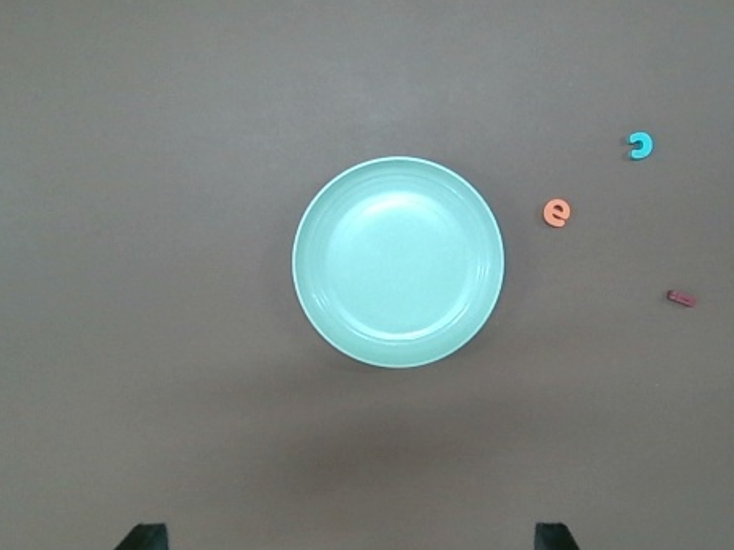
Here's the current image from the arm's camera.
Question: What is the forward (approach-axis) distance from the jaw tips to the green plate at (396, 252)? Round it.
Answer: About 44 centimeters, forward only.

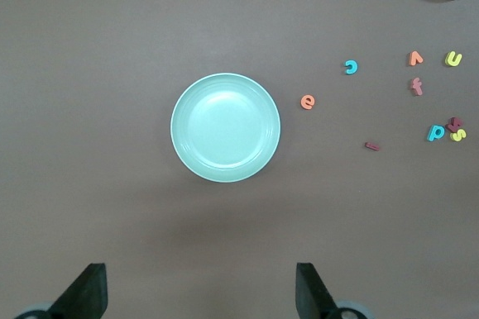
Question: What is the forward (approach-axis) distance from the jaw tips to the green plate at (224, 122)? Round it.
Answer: About 44 centimeters, forward only.

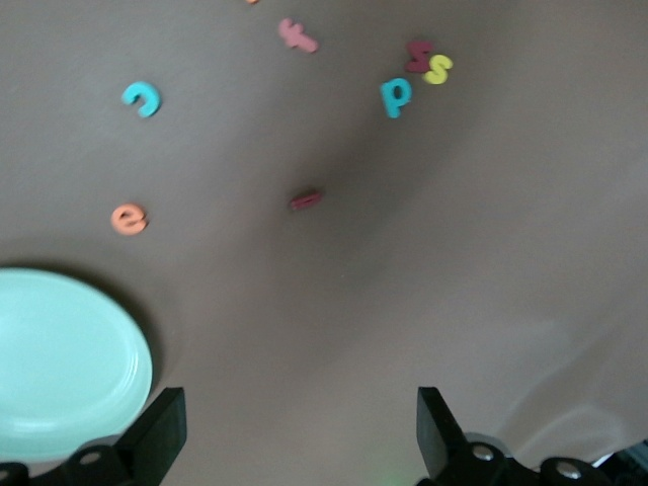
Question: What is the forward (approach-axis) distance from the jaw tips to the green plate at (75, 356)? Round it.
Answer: About 20 centimeters, forward only.

